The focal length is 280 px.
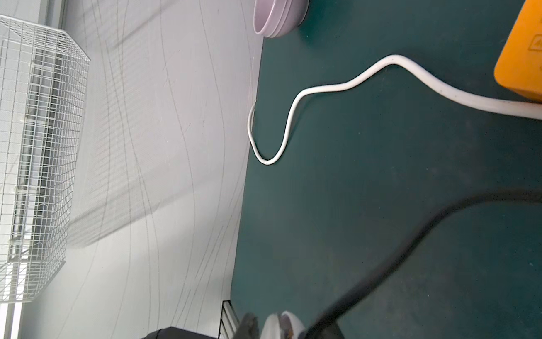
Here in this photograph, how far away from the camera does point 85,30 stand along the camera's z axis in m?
0.552

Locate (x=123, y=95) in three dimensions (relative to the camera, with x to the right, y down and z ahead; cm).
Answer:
(-30.0, -14.2, 58.1)

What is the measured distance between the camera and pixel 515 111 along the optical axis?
0.161 m

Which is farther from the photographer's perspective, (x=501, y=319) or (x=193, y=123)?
(x=193, y=123)

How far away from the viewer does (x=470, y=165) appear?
18.9 cm

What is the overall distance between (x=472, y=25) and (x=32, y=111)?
2.129 ft

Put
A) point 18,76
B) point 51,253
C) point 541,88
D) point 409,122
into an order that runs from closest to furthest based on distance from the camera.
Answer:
point 541,88 → point 409,122 → point 18,76 → point 51,253

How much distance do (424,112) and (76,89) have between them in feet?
1.960

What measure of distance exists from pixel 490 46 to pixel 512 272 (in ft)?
0.457

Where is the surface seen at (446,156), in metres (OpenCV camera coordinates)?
(0.133, -0.009, 0.207)

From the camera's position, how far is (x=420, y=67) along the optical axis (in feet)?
0.742

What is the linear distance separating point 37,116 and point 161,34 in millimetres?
271

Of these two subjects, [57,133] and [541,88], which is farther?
[57,133]

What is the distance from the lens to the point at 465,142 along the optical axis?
0.195m

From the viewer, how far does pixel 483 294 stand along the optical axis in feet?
0.559

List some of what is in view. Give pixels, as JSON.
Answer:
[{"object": "black cable", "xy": [370, 285]}, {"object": "wire basket", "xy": [16, 164]}]

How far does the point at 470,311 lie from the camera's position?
17.6cm

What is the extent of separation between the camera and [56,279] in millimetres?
562
